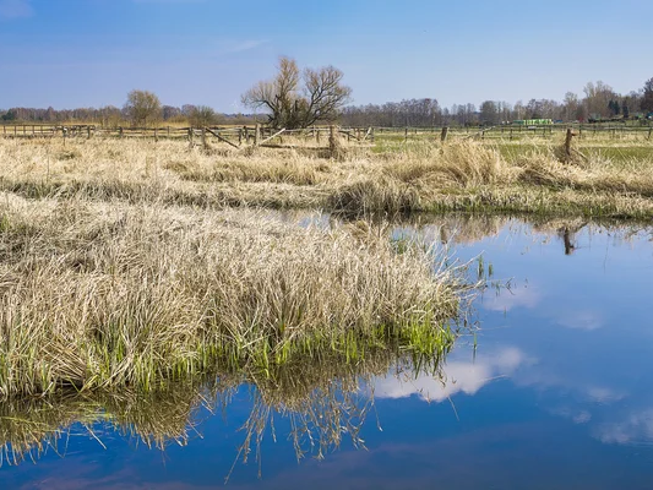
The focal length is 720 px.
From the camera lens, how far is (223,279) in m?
6.71

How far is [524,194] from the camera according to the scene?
15576mm

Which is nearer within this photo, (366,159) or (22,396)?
(22,396)

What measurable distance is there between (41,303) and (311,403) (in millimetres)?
2273

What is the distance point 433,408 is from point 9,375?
316 centimetres

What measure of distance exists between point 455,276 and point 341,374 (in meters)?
3.11

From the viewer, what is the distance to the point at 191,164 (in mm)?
19817

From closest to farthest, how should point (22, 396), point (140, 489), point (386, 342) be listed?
point (140, 489), point (22, 396), point (386, 342)

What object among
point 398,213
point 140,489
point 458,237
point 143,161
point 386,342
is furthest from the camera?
point 143,161

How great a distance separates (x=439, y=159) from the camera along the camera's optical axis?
57.3ft

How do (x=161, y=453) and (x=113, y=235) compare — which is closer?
(x=161, y=453)

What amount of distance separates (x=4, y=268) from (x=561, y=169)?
13899 mm

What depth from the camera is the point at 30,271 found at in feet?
21.1

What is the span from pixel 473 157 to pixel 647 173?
3864mm

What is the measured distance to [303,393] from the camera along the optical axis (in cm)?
574

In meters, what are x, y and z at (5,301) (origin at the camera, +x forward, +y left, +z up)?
(5.85, 2.57, -0.46)

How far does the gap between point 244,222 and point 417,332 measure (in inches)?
134

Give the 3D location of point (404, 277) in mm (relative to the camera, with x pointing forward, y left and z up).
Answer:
(7083, -770, -319)

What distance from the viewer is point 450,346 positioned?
22.2 feet

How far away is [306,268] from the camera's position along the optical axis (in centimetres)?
675

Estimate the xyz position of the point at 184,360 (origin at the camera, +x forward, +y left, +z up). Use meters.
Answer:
(5.92, 1.16, -0.94)

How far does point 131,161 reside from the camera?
18484mm

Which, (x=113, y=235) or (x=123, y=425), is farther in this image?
(x=113, y=235)
